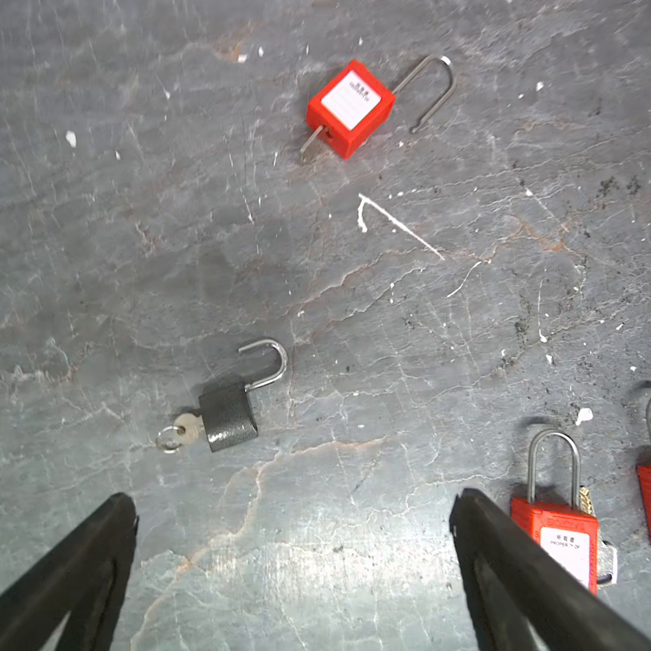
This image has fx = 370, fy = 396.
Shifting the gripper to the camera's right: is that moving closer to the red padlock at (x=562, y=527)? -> Yes.
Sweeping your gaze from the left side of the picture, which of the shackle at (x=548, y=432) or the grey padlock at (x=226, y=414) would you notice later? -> The shackle.
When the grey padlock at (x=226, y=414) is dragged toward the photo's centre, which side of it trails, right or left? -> Left.
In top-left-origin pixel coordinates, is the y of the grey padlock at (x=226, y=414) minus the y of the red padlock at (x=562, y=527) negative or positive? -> Negative.
